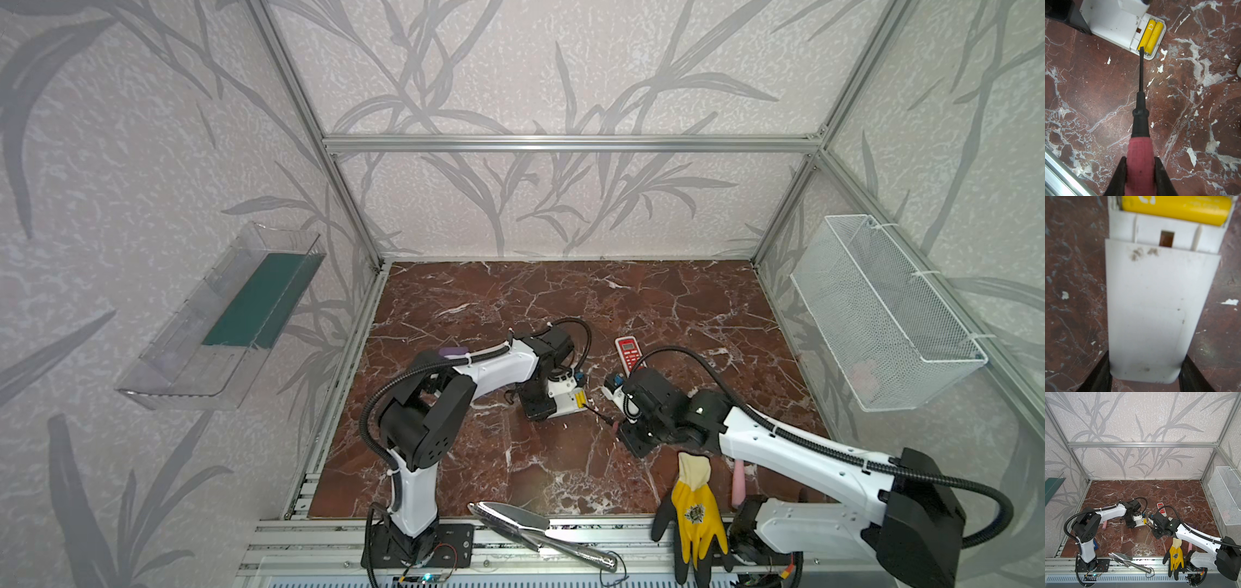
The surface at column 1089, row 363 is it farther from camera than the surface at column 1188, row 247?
Yep
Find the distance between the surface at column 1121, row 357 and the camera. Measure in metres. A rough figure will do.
0.07m
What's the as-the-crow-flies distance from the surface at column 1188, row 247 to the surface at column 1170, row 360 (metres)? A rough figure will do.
0.06m
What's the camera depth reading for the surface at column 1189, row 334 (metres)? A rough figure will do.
0.06m
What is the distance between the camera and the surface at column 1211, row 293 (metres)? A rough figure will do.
0.07m
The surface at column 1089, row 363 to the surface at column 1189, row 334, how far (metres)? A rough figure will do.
0.10m
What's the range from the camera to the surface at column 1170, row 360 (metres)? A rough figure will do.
0.07m
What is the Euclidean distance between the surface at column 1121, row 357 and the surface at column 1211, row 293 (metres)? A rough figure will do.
0.07m
